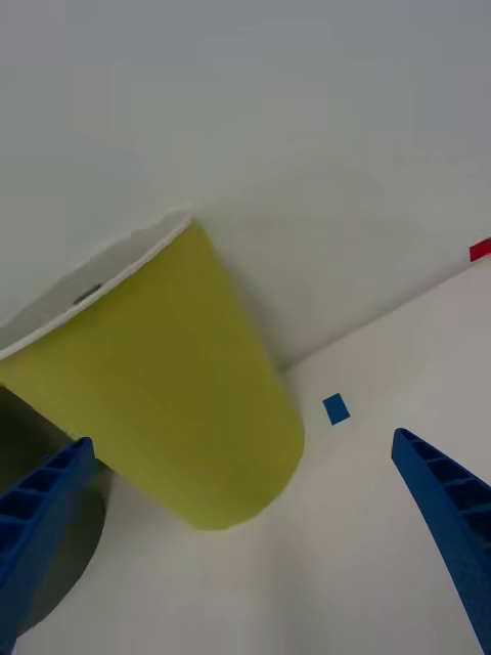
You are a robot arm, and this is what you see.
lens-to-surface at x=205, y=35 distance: 33 centimeters
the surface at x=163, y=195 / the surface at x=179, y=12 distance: 14 centimeters
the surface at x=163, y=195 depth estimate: 38 centimeters
